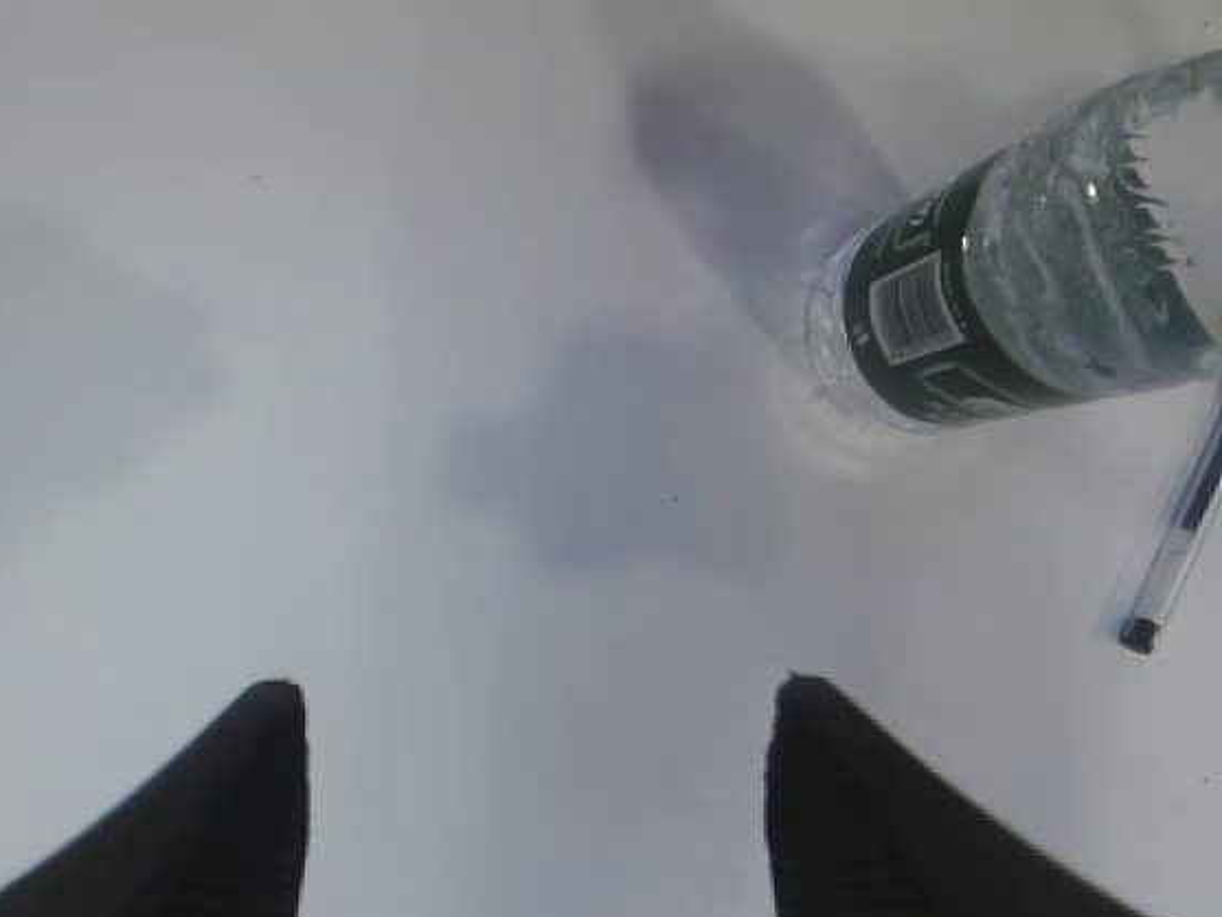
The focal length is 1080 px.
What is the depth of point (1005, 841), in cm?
8.6
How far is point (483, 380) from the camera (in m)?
0.278
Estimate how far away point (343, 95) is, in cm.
27.5
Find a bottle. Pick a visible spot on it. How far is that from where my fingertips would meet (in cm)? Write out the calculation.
Where the fingertips would meet: pixel (540, 758), depth ≈ 12.0 cm
Bottle: pixel (1054, 279), depth ≈ 20.1 cm
Forward = object depth − fingertip depth = 20.1 − 12.0 = 8.1 cm
Right of the fingertips ≈ 9.6 cm
Down from the fingertips ≈ -6.8 cm
Straight-line distance = √(forward² + right² + down²) = √(8.1² + 9.6² + (-6.8)²) = 14.3 cm
